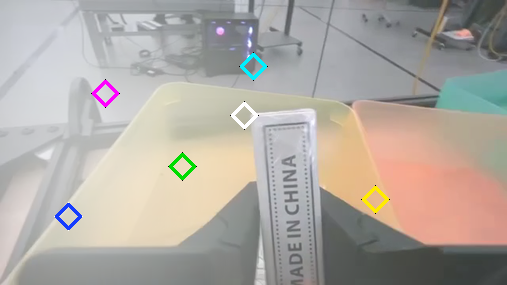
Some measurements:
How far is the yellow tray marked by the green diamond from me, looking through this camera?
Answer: 25.7 cm
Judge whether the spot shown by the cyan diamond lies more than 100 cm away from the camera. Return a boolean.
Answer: true
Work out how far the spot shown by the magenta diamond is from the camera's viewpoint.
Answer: 189.7 cm
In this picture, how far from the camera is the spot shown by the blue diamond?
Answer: 14.7 cm
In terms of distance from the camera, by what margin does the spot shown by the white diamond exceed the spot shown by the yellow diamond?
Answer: 8.5 cm
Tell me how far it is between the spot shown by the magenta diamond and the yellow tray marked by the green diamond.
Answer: 198.8 cm
